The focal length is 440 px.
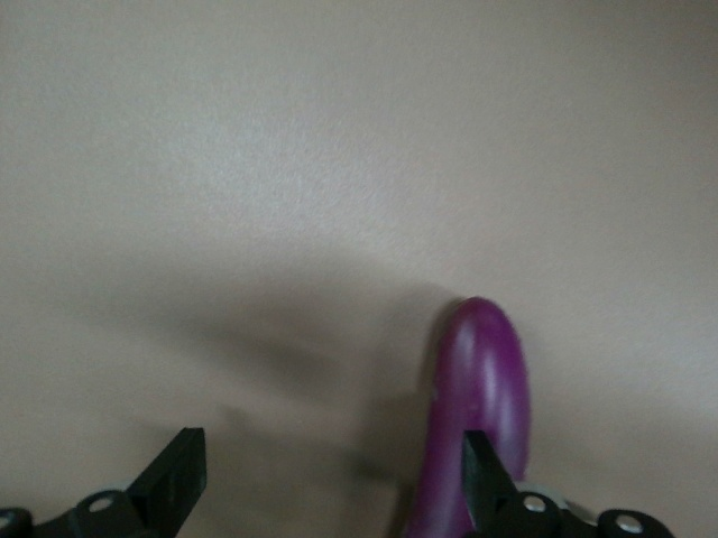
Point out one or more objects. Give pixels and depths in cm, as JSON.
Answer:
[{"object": "eggplant", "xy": [476, 416], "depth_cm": 16.4}]

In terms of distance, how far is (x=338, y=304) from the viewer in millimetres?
185

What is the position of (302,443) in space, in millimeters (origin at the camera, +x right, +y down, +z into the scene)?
(-26, 73, 186)

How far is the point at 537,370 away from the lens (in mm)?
199

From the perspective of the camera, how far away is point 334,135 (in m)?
0.180

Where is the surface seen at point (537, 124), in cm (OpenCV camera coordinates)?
(7.7, -6.6, 19.1)

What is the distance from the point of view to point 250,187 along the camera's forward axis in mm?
177

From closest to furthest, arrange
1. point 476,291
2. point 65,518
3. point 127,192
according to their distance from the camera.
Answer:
point 65,518
point 127,192
point 476,291

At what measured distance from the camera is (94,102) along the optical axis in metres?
0.168

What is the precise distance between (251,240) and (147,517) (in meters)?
0.103

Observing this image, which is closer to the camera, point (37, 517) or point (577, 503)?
point (37, 517)

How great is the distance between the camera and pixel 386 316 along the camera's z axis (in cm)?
18.8

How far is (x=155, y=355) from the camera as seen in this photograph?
17.6cm

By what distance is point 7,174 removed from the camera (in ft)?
0.544

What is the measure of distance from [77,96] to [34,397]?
12.0cm

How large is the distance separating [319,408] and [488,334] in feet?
0.255

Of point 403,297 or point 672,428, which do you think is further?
point 672,428

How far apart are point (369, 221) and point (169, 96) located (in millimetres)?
94
